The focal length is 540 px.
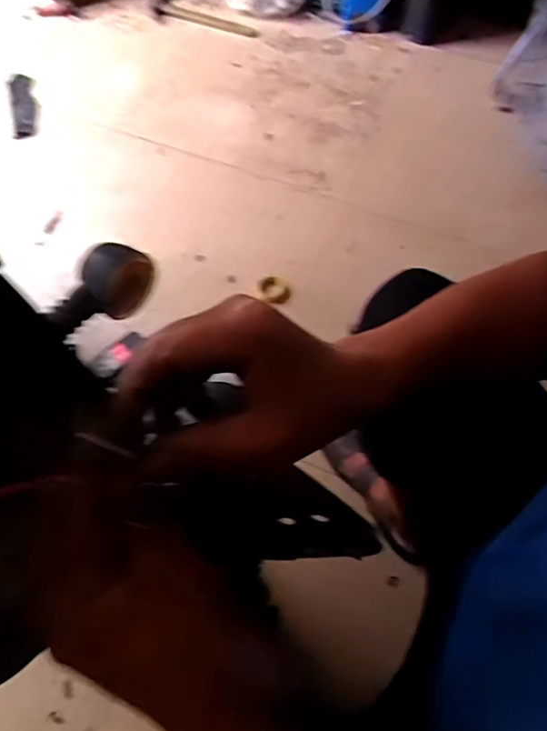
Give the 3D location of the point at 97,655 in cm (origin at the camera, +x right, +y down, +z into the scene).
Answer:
(-7.7, 12.7, 23.6)

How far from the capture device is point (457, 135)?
5.058 feet

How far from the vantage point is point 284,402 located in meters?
0.269

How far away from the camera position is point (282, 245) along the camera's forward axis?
3.830 feet

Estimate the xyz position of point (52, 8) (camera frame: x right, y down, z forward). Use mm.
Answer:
(-623, -1004, 1529)

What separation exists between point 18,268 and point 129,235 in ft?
0.855

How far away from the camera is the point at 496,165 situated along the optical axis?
5.136 feet

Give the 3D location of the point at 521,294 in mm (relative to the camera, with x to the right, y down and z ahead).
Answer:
(177, -51, 389)

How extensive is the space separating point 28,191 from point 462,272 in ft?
3.344

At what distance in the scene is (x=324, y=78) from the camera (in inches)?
57.05

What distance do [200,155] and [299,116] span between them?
0.945 feet

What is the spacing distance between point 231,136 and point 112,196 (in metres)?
0.335

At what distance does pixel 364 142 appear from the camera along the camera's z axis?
1.368 metres

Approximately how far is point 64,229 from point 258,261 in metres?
0.439

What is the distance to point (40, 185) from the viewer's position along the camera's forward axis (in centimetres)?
124.4

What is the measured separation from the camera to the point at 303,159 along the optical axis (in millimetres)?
1305

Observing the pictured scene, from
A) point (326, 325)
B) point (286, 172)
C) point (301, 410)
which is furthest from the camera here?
point (286, 172)

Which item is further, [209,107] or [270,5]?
[270,5]

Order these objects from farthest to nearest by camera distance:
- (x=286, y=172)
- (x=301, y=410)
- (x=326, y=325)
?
(x=286, y=172) > (x=326, y=325) > (x=301, y=410)

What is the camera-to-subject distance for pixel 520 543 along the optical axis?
350mm

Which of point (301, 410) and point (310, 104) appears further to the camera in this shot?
point (310, 104)

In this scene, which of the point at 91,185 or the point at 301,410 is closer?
the point at 301,410
